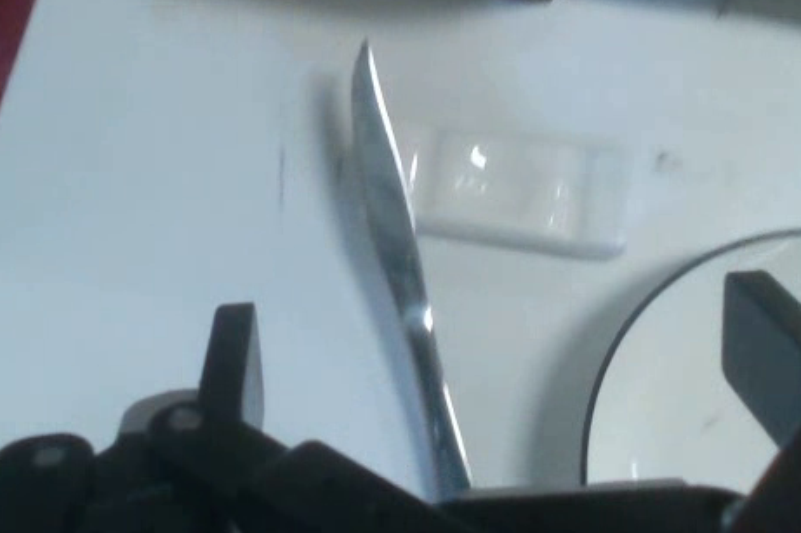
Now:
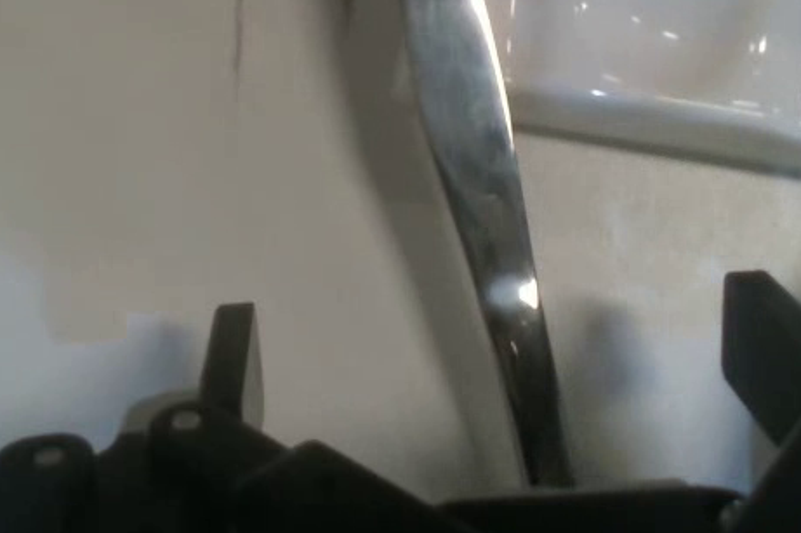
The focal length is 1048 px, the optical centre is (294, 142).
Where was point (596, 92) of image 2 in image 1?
[464, 216]
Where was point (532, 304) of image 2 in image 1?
[428, 326]
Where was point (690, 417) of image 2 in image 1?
[514, 386]
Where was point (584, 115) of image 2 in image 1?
[459, 228]
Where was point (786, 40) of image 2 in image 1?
[564, 189]
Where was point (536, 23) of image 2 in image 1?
[431, 181]
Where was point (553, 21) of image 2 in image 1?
[440, 180]
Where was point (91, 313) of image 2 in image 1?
[206, 331]
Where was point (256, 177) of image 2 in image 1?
[289, 261]
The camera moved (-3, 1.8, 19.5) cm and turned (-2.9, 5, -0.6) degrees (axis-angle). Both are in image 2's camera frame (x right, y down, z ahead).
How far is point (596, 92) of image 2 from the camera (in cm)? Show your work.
In image 1: (464, 216)
Lens distortion: small
With the camera's turn undone = (464, 216) rotated by (2.9, -5, 0.6) degrees = (370, 164)
Disparity in x = 370 - 596 = -226 px
Pixels from centre = 370 - 294 = 76 px
Depth = (focal length × move right - pixels from centre × move ahead) / disparity = (1048 × (-3) - 76 × 19.5) / (-226) = (-3144 - 1482) / (-226) = -4626 / (-226) = 20.5 cm
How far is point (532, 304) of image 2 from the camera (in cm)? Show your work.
In image 1: (428, 326)
Lens distortion: small
With the camera's turn undone = (428, 326) rotated by (2.9, -5, 0.6) degrees = (334, 272)
Disparity in x = 334 - 532 = -198 px
Pixels from centre = 334 - 294 = 40 px
Depth = (focal length × move right - pixels from centre × move ahead) / disparity = (1048 × (-3) - 40 × 19.5) / (-198) = (-3144 - 780) / (-198) = -3924 / (-198) = 19.8 cm
